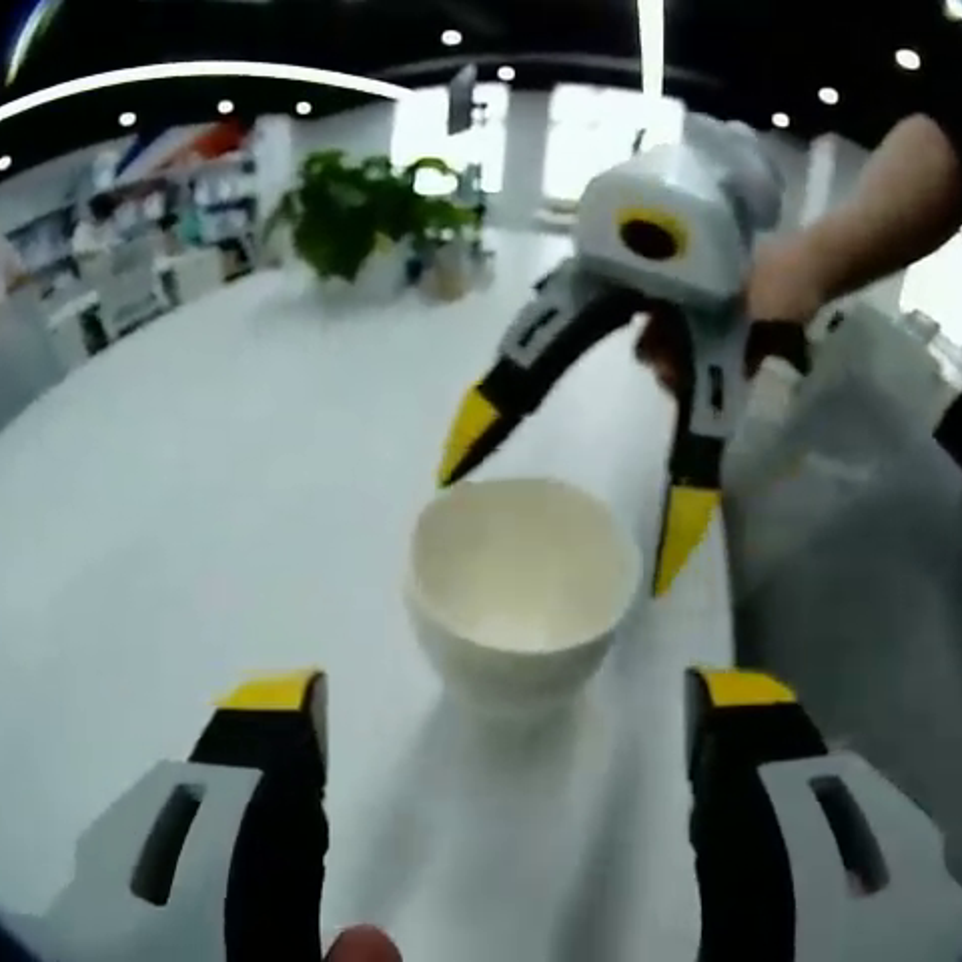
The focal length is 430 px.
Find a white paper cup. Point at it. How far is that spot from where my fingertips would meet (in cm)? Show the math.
Where the fingertips would meet: at (487, 658), depth ≈ 12.4 cm
White paper cup: at (524, 576), depth ≈ 15.2 cm
Ahead = object depth - fingertip depth = 15.2 - 12.4 = 2.8 cm
Right of the fingertips ≈ 1.3 cm
Down from the fingertips ≈ -2.1 cm
Straight-line distance = √(ahead² + right² + down²) = √(2.8² + 1.3² + (-2.1)²) = 3.7 cm
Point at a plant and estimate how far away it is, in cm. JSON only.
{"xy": [345, 209], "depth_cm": 53.1}
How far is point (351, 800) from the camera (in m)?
0.154
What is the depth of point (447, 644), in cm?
11.5
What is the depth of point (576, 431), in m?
0.394
